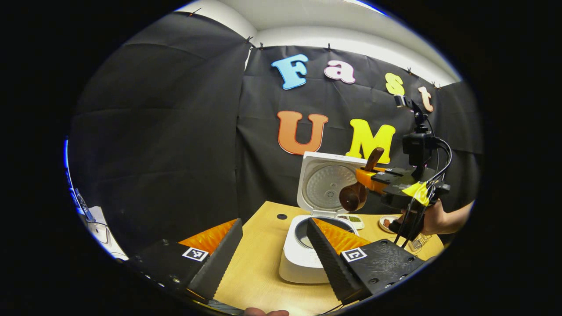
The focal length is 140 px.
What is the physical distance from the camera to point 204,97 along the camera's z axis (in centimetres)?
58.2

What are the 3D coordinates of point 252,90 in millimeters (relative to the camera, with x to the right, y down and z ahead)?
(-182, -521, 814)

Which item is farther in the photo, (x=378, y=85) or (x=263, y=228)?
(x=378, y=85)

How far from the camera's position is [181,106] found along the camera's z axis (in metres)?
0.49

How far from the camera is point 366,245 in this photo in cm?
6.5

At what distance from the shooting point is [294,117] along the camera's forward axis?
0.84m

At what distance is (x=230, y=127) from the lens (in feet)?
2.59

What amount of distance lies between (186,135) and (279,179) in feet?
1.98

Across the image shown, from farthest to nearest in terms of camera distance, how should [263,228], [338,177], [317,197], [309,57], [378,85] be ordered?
[309,57] > [378,85] > [263,228] > [317,197] > [338,177]

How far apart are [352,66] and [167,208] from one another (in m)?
1.49

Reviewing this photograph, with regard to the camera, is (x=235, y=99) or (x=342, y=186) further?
(x=235, y=99)

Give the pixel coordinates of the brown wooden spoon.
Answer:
(351, 197)

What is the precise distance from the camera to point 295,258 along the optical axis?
222mm

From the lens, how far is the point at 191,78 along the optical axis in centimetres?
47.3

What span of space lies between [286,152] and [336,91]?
56.2 centimetres

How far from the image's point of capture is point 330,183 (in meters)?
0.42

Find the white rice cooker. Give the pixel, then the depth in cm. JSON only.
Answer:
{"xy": [298, 258], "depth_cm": 22.1}

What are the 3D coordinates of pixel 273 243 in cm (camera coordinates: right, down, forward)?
(-2.4, 36.1, 44.2)

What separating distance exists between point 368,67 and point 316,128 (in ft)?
2.35

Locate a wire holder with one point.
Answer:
[419,242]

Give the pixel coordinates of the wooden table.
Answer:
(259, 272)
